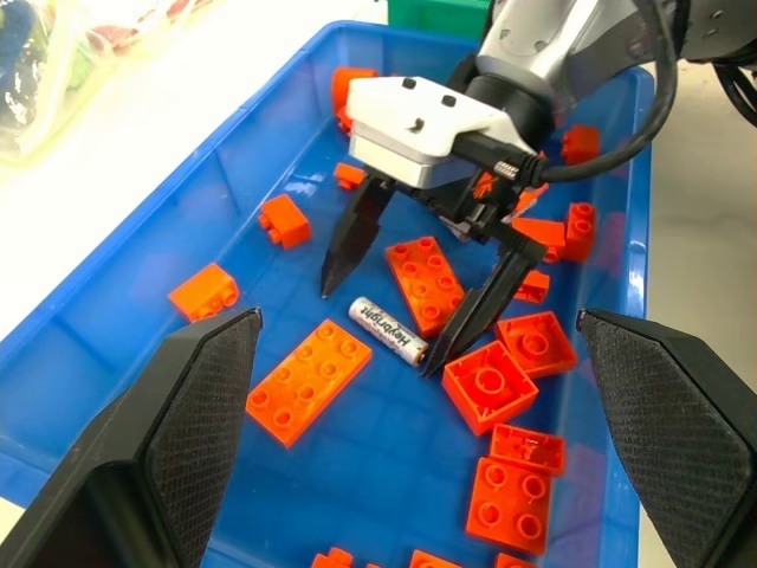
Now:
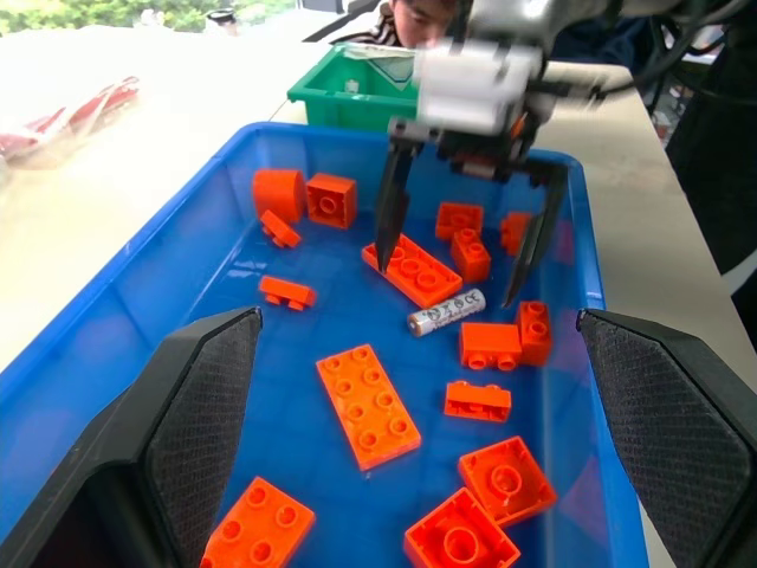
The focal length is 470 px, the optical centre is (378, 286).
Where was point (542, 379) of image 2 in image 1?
[581, 272]
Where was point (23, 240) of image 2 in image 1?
[127, 122]
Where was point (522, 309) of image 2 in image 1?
[571, 210]
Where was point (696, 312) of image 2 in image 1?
[745, 234]
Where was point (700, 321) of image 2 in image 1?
[748, 241]
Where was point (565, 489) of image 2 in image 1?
[585, 353]
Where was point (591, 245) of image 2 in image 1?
[647, 151]
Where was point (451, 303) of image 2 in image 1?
hidden
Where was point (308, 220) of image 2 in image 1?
hidden
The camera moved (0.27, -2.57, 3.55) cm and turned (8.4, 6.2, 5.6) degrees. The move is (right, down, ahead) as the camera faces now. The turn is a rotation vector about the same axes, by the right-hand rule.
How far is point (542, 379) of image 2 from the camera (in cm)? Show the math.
Match in image 1: (581, 272)
Lens distortion: small
Corrected for the turn = (581, 272) rotated by (-8.4, -6.2, -5.6) degrees = (525, 324)
Parallax in y = 324 - 379 = -55 px
Pixels from centre = 324 - 286 = 38 px
Depth = (focal length * move down - pixels from centre * move ahead) / parallax = (470 * (-2.57) - 38 * 3.55) / (-55) = (-1207.9 - 134.9) / (-55) = -1342.8 / (-55) = 24.4 cm
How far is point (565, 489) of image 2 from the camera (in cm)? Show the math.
Match in image 1: (585, 353)
Lens distortion: small
Corrected for the turn = (585, 353) rotated by (-8.4, -6.2, -5.6) degrees = (540, 403)
Parallax in y = 403 - 489 = -86 px
Pixels from centre = 403 - 286 = 117 px
Depth = (focal length * move down - pixels from centre * move ahead) / parallax = (470 * (-2.57) - 117 * 3.55) / (-86) = (-1207.9 - 415.35) / (-86) = -1623.25 / (-86) = 18.9 cm
